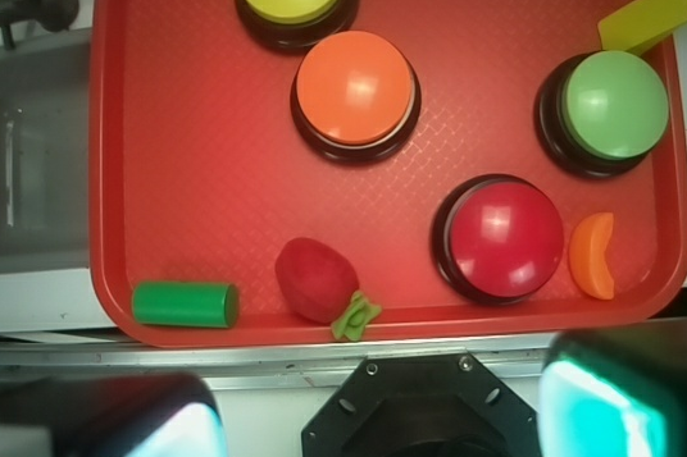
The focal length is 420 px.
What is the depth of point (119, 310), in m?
0.277
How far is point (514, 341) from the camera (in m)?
0.284
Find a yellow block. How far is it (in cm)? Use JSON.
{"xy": [647, 14], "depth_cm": 25.9}
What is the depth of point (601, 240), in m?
0.283
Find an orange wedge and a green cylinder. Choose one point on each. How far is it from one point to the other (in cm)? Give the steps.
Orange wedge: at (592, 257), depth: about 28.1 cm
Green cylinder: at (186, 304), depth: about 26.7 cm
Offset across the image: about 26.8 cm
Depth offset = 28.1 - 26.7 = 1.4 cm
Distance = sqrt(offset across the image^2 + depth offset^2) = sqrt(26.8^2 + 1.4^2) = 26.8 cm
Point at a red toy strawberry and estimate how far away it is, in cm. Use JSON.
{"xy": [313, 278], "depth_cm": 26.8}
